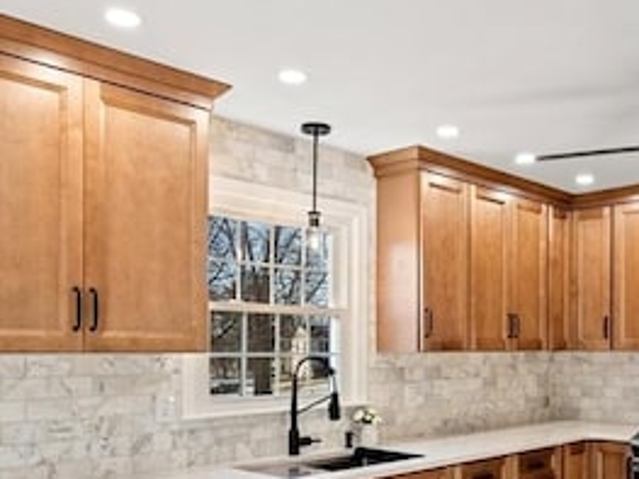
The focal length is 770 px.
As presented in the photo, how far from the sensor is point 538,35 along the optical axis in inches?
102

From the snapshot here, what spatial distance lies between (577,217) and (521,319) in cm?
90

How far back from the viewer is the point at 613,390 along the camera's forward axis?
504cm

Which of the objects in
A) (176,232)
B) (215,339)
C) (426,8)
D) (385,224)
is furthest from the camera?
(385,224)

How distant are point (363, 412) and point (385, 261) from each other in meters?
0.84

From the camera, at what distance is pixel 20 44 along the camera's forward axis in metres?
2.74

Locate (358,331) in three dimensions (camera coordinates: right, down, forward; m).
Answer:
(0.22, 0.50, 4.11)

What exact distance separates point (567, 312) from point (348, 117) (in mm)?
2259

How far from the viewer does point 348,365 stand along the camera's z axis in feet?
13.3

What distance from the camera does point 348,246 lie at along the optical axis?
13.7 ft

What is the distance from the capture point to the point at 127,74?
9.74 ft

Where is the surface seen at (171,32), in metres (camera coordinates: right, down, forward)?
(-0.46, -0.66, 2.75)

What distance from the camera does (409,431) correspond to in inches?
168

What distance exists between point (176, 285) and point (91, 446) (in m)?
0.73

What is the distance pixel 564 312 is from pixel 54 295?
11.0 ft

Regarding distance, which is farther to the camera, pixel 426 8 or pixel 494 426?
pixel 494 426

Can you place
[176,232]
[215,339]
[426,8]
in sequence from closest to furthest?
[426,8] < [176,232] < [215,339]

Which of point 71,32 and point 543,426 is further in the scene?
point 543,426

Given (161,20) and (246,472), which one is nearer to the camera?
(161,20)

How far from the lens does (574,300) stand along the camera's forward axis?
4953 mm

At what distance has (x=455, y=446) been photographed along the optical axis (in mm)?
3934

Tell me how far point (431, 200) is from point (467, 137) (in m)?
0.45

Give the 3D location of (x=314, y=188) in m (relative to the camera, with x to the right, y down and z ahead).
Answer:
(-0.01, -0.24, 4.00)
